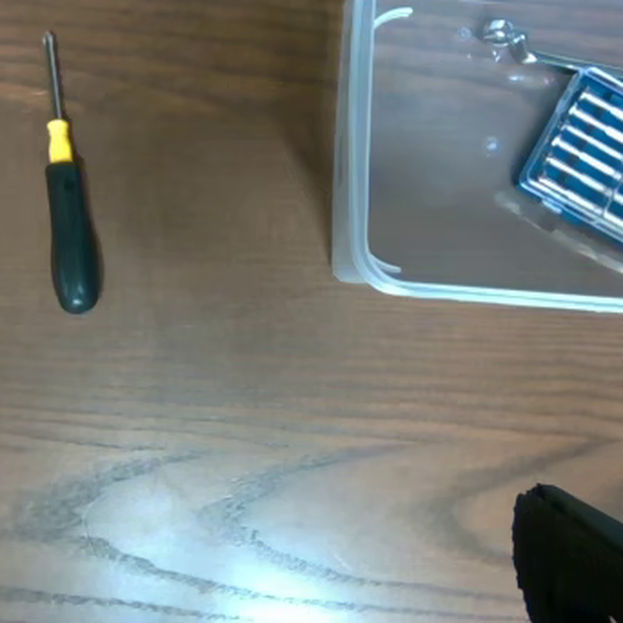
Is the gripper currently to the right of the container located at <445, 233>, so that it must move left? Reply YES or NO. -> NO
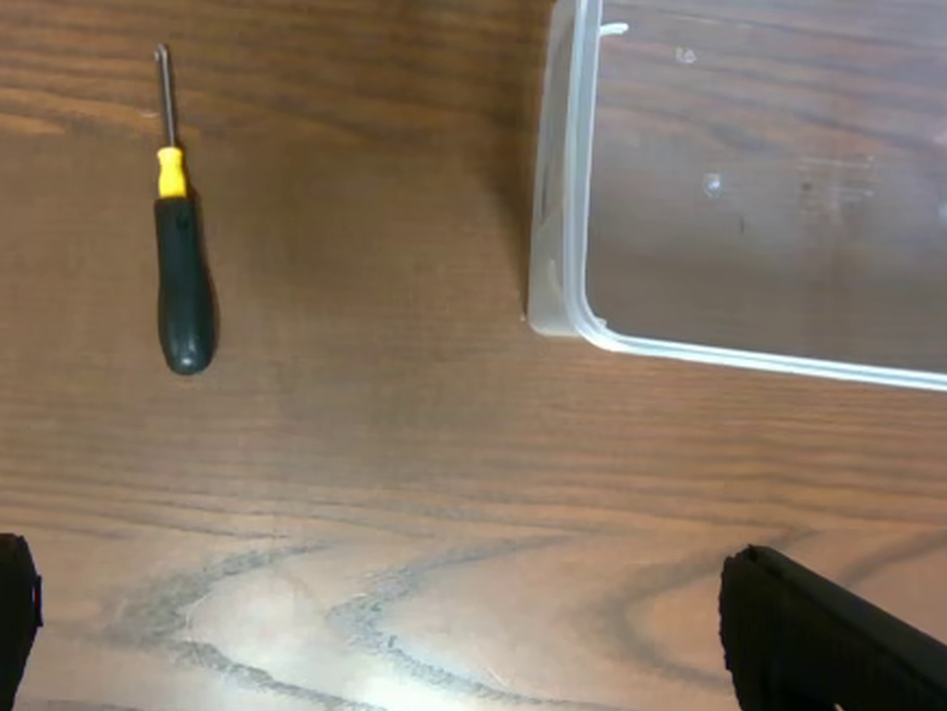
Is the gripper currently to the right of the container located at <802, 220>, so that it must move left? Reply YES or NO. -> NO
